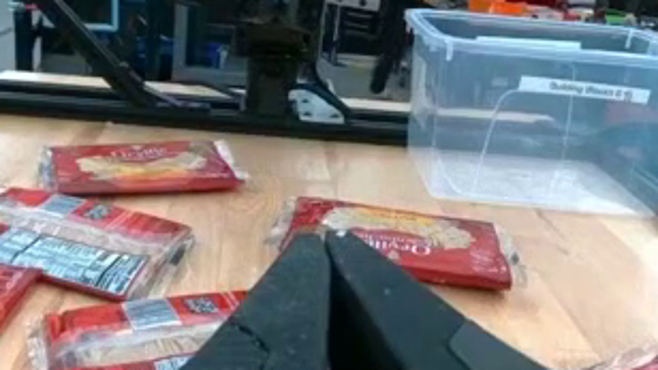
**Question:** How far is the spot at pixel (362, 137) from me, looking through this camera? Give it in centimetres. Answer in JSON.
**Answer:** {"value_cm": 76.4}

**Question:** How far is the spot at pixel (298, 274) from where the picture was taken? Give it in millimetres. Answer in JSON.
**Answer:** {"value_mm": 88}

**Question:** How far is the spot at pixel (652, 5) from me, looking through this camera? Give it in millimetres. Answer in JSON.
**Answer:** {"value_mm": 3539}

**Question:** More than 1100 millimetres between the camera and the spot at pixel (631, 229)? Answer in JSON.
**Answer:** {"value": false}

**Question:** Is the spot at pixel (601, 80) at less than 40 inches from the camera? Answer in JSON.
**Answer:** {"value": true}

